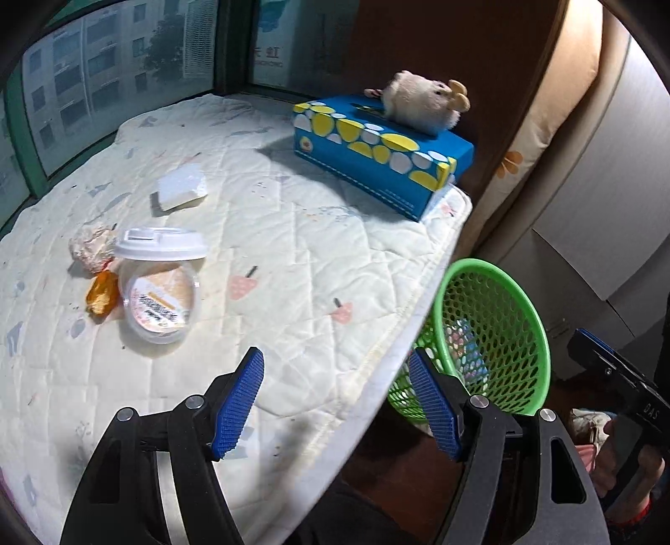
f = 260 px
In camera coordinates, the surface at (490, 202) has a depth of 644 millimetres.
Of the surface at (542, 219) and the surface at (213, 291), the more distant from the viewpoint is the surface at (542, 219).
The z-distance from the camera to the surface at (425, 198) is 269 millimetres.
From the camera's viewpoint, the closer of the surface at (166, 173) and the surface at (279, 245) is the surface at (279, 245).
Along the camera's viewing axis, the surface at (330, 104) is 304 millimetres out.
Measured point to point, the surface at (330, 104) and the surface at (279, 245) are 230 millimetres apart.
